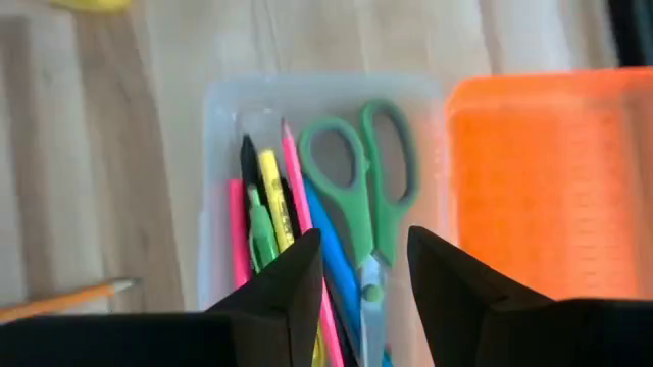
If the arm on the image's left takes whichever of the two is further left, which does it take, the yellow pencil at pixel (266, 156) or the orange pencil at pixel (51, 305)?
The orange pencil
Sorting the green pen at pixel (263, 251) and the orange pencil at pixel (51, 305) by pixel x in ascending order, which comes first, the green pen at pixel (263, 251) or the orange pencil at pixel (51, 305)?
The orange pencil
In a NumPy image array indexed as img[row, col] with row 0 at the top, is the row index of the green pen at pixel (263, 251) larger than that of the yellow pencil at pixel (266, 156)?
Yes
